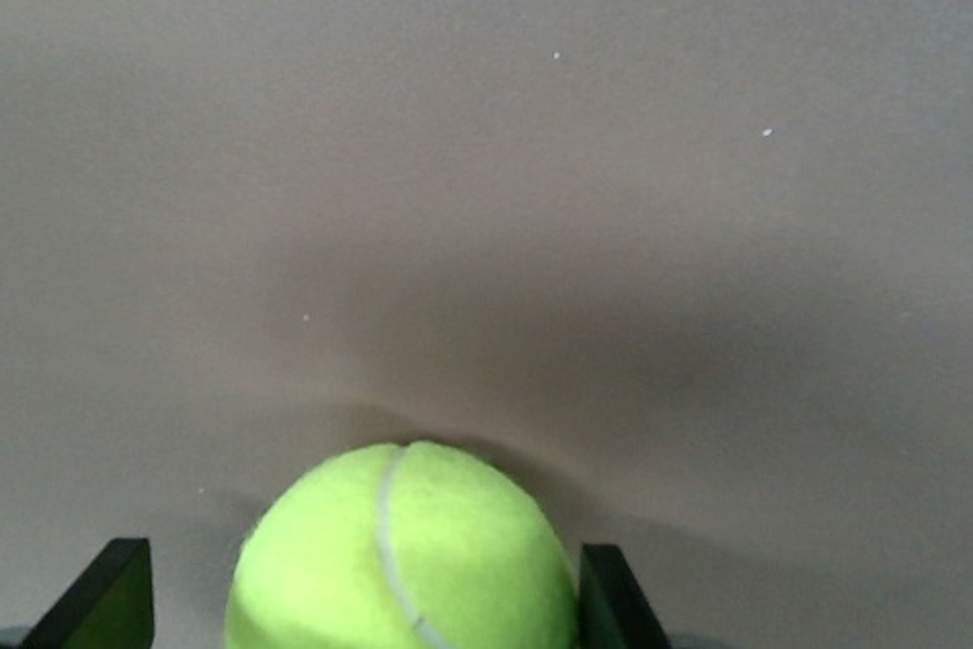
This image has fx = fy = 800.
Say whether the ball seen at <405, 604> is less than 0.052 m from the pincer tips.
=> yes
